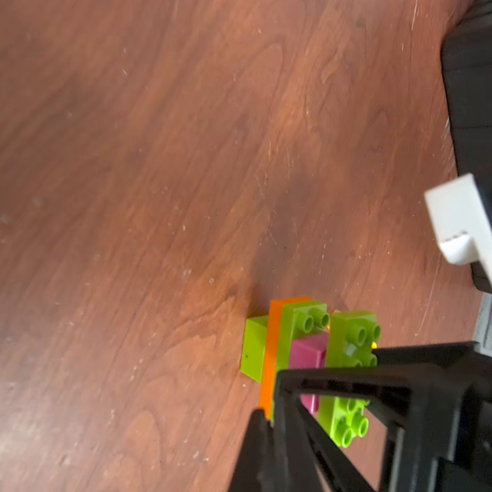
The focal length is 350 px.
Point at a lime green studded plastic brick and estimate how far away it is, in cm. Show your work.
Location: (253, 349)
Endpoints: (250, 377), (257, 317)
Span in the image = sqrt((257 - 250)^2 + (377 - 317)^2) = 60 px
Real span: about 3.5 cm
Distance = focal length * real span / span in the image = 350 * 3.5 / 60 = 20.4 cm
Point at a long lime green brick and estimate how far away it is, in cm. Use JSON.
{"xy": [354, 333], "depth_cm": 18.0}
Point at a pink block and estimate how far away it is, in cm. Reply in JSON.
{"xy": [309, 347], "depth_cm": 19.4}
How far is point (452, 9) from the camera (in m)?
0.41
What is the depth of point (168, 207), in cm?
17.9
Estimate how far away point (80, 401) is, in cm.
15.7
